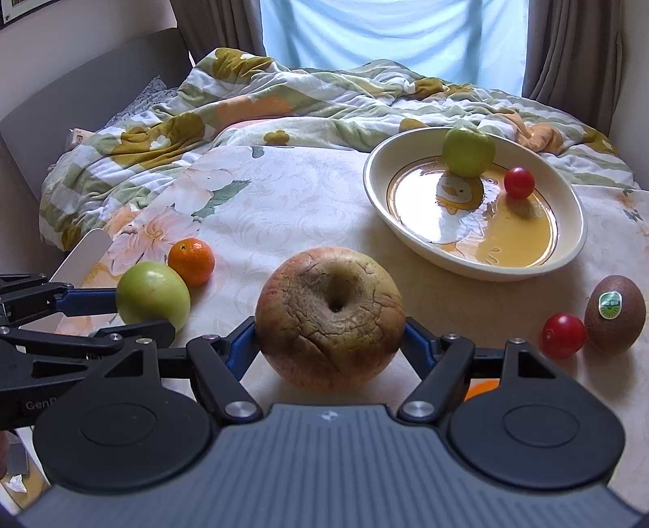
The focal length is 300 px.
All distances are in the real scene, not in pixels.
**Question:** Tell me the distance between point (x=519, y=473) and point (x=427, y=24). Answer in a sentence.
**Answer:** The Euclidean distance from point (x=519, y=473) to point (x=427, y=24) measures 150.9cm.

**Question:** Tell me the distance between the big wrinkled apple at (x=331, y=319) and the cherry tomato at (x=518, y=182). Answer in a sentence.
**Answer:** The Euclidean distance from the big wrinkled apple at (x=331, y=319) to the cherry tomato at (x=518, y=182) measures 22.2cm.

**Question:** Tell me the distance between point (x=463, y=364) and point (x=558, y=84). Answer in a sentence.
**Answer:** The Euclidean distance from point (x=463, y=364) to point (x=558, y=84) measures 141.7cm.

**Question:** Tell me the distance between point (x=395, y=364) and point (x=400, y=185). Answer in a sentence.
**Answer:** The Euclidean distance from point (x=395, y=364) to point (x=400, y=185) measures 16.1cm.

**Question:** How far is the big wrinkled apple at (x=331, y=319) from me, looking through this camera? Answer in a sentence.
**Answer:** In camera coordinates, the big wrinkled apple at (x=331, y=319) has a depth of 10.6cm.

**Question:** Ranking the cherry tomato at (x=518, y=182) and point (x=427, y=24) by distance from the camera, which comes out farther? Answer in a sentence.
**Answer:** In terms of distance to the camera, between the cherry tomato at (x=518, y=182) and point (x=427, y=24) the larger belongs to point (x=427, y=24).

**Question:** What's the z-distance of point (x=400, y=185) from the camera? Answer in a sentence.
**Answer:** The distance from the camera to point (x=400, y=185) comes out to 26.1cm.

